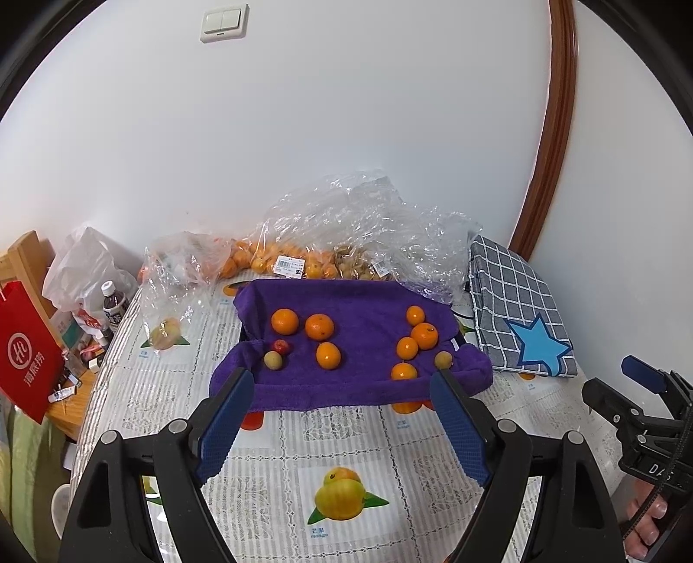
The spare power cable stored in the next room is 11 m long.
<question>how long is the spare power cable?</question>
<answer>The spare power cable is 11 m long.</answer>
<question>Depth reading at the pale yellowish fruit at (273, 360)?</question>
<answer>~13.1 inches</answer>
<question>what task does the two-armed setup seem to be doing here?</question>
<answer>It looks like it's picking or sorting the loose fruit on the purple cloth.</answer>
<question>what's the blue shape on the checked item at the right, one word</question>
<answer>Star</answer>
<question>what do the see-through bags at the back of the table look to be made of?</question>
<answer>They look like they're made of clear plastic.</answer>
